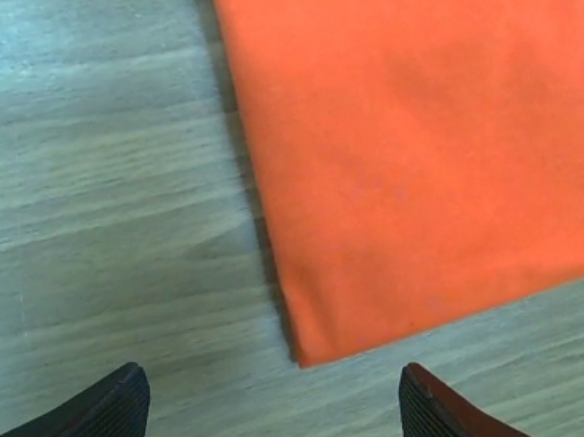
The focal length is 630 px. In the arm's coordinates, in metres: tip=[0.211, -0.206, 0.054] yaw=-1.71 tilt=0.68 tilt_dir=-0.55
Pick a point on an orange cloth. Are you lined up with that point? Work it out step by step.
Orange cloth: at (500, 106)
Spot straight below the gripper: (231, 329)
Error right in the picture ≈ 0.077 m
Error up in the picture ≈ 0.064 m
Picture right, in the arm's axes = (cos(yaw), sin(yaw)) = (cos(-1.71), sin(-1.71)) = (-0.139, -0.990)
Picture up, in the arm's axes = (-sin(yaw), cos(yaw)) = (0.990, -0.139)
Move = error right · picture right + error up · picture up = 0.077 · (-0.139, -0.990) + 0.064 · (0.990, -0.139) = (0.053, -0.085) m
New position = tip + move = (0.211, -0.206) + (0.053, -0.085) = (0.264, -0.291) m
Distance to move = √(0.053² + (-0.085)²) = 0.100 m
Lined up (within 0.02 m)? 0.100 ≥ 0.02, so no
